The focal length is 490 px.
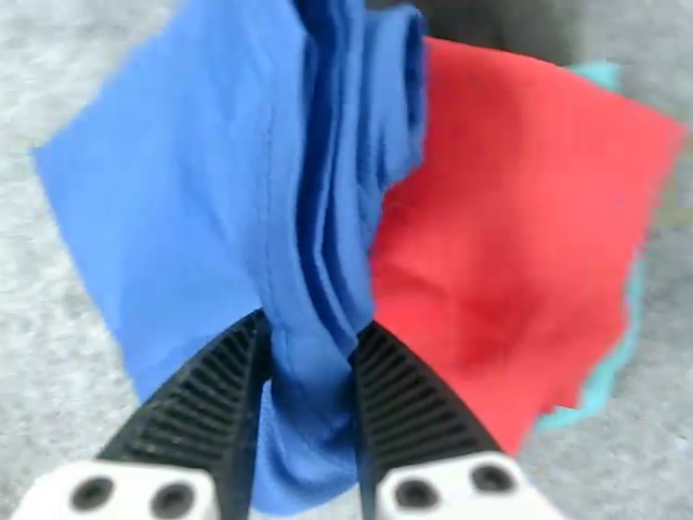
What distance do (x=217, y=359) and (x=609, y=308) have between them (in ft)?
0.470

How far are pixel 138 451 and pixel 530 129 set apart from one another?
0.510ft

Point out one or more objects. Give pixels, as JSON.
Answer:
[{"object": "folded blue shirt", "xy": [205, 205]}, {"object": "red shirt", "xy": [509, 249]}]

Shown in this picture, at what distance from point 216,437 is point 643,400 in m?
0.224

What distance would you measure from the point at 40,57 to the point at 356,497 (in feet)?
0.858

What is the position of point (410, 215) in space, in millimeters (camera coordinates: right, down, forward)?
(26, -14, 183)

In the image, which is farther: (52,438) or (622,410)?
(52,438)

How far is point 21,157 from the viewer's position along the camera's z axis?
9.17 inches

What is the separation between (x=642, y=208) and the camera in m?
0.173

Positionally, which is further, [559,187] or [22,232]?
[22,232]

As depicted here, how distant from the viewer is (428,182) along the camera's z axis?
18.1 cm

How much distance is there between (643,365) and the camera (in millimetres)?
229

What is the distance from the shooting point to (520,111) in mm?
173

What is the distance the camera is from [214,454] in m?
0.084

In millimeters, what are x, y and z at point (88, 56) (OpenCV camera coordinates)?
(-112, -87, 219)

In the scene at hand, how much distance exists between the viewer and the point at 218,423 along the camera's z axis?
0.091m

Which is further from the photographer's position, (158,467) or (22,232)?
(22,232)

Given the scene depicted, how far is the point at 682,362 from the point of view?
0.227 metres
